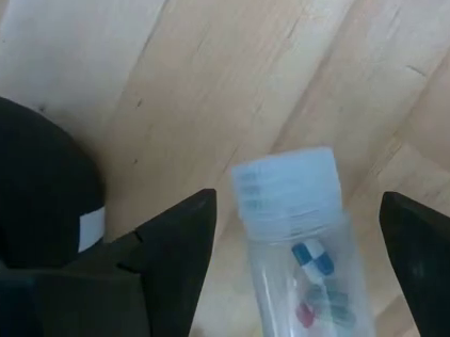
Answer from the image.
For the white cap at x=288, y=188, the width is 35 mm.
